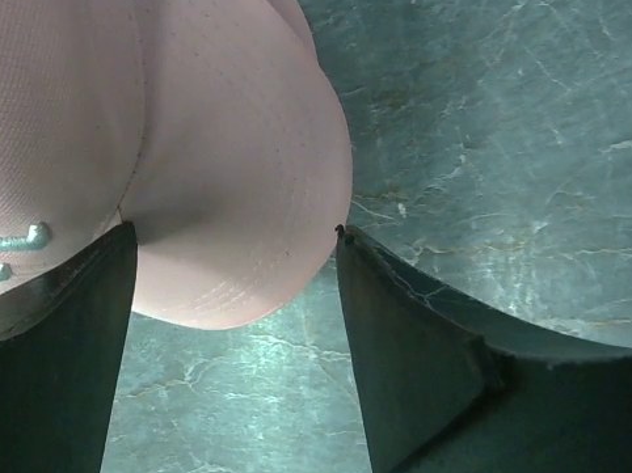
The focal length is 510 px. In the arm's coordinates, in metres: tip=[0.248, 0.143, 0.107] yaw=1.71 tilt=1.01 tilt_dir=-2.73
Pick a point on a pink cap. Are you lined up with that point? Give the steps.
Pink cap: at (108, 68)
Where the gripper would land if lowered vertically: (319, 233)
Gap right in the picture ≈ -0.012 m
Gap up in the picture ≈ 0.041 m
Picture right, in the arm's axes = (cos(yaw), sin(yaw)) = (cos(1.71), sin(1.71)) = (-0.139, 0.990)
Picture up, in the arm's axes = (-sin(yaw), cos(yaw)) = (-0.990, -0.139)
Move = gap right × picture right + gap up × picture up = -0.012 × (-0.139, 0.990) + 0.041 × (-0.990, -0.139) = (-0.039, -0.018) m
Goal = tip + move = (0.248, 0.143) + (-0.039, -0.018) = (0.209, 0.125) m
Length of the move = √((-0.039)² + (-0.018)²) = 0.043 m
Lined up (within 0.02 m)? 0.043 ≥ 0.02, so no
